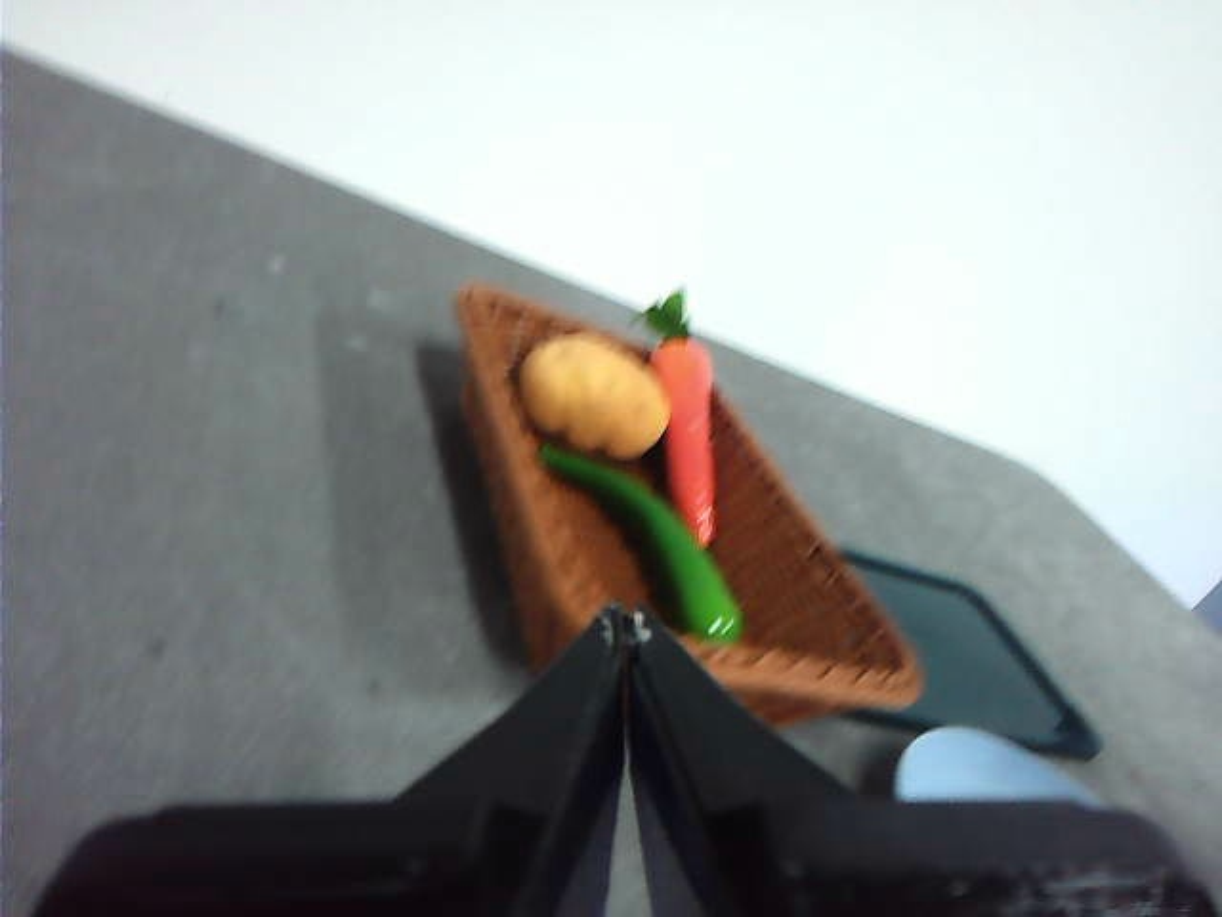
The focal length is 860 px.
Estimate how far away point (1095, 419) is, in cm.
116.2
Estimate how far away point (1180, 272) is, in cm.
102.5
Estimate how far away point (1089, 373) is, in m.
1.106
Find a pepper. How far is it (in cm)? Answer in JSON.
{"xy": [650, 537], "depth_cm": 44.1}
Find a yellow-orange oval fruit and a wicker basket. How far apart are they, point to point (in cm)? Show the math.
Yellow-orange oval fruit: at (594, 396), depth ≈ 49.1 cm
Wicker basket: at (556, 554), depth ≈ 32.3 cm
Difference across the image ≈ 7.2 cm
Depth difference = 49.1 - 32.3 = 16.8 cm
Distance = √(difference across the image² + depth difference²) = √(7.2² + 16.8²) = 18.3 cm
